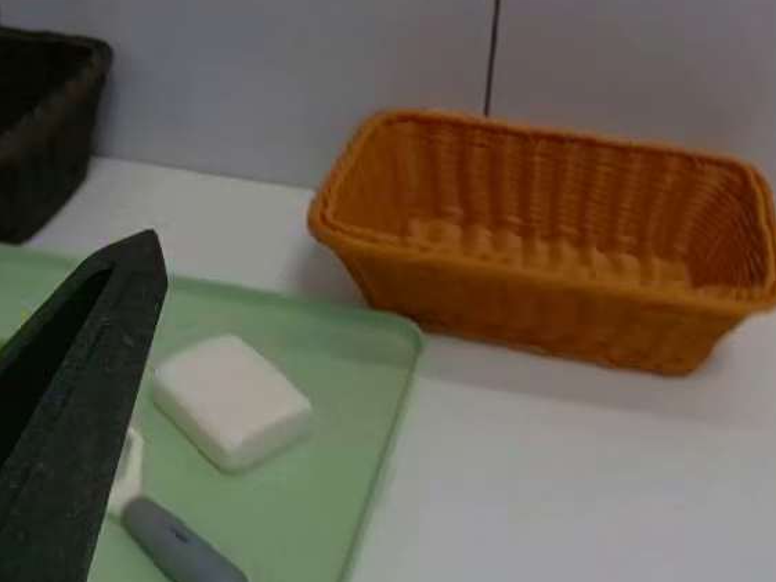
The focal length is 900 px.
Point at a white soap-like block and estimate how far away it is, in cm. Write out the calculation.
Location: (231, 400)
Edge pixels: (191, 439), (270, 362)
Span in pixels = sqrt((270 - 191)**2 + (439 - 362)**2) = 110 px
Physical span ~ 6.4 cm
Depth = focal length * physical span / span in pixels = 900 * 6.4 / 110 = 52.4 cm
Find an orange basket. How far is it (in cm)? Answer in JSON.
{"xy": [569, 245], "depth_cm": 68.7}
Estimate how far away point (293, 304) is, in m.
0.610
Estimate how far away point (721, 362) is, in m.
0.606
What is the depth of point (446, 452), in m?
0.521
